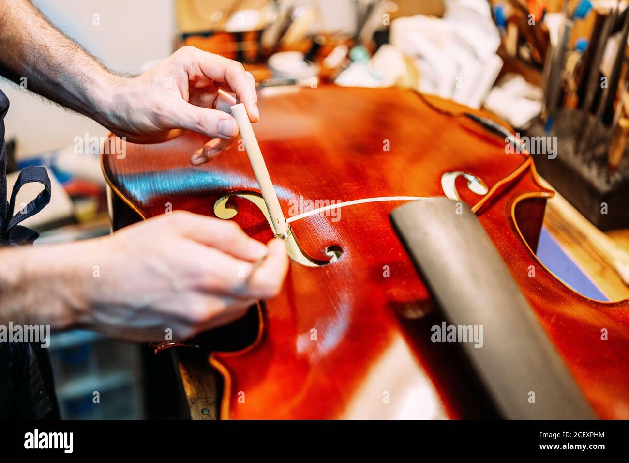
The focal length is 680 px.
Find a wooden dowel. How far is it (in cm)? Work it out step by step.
Location: (260, 169)
Endpoints: (236, 105), (284, 236)
Size in pixels = √((284 − 236)² + (236 − 105)²) = 140 px
Actual size ≈ 12.0 cm
Depth = focal length × actual size / size in pixels = 680 × 12.0 / 140 = 58.3 cm
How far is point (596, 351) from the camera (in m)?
0.51
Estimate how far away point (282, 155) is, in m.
0.68
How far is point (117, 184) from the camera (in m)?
0.63
